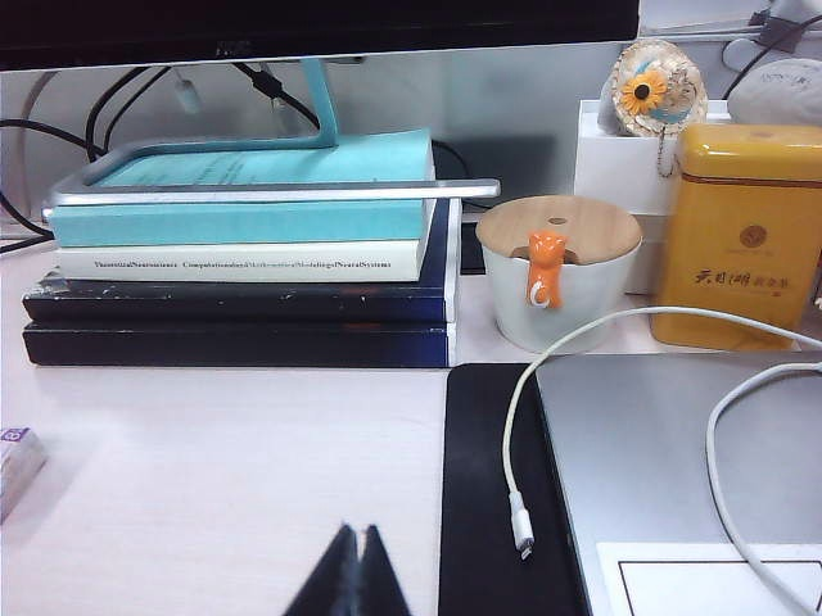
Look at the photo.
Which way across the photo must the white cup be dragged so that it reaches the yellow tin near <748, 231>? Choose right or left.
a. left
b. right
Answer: b
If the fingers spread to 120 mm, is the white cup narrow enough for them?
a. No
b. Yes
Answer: b
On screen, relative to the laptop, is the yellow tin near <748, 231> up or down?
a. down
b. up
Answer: b
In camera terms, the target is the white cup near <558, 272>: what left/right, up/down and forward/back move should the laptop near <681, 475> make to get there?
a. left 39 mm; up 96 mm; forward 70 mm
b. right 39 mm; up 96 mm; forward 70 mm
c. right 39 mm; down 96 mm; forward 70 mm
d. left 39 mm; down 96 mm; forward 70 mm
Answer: a
